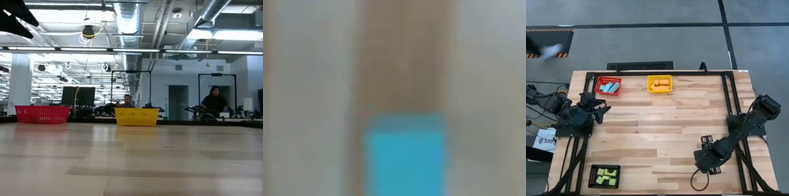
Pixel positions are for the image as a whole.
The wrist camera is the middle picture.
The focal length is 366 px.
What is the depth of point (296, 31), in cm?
15.2
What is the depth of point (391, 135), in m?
0.137
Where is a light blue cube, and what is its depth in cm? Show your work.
Pixel: (408, 162)
Endpoints: (368, 161), (444, 160)
Span in pixels = sqrt((444 - 368)**2 + (161 - 160)**2) = 76 px
True span ~ 2.9 cm
Distance from the camera = focal length * true span / span in pixels = 366 * 2.9 / 76 = 14.0 cm
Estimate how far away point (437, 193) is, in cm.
14.4
